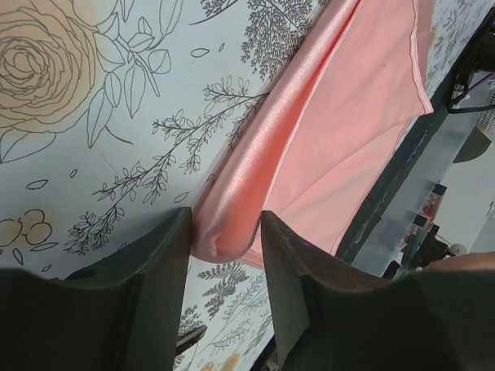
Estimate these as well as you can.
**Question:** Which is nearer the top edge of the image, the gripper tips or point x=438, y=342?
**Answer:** The gripper tips.

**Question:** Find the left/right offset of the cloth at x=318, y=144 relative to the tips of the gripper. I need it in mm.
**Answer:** Right by 62 mm.

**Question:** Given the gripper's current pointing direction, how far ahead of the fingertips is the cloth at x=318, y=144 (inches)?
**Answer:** 2.9 in.

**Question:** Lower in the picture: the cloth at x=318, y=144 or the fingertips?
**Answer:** The fingertips.

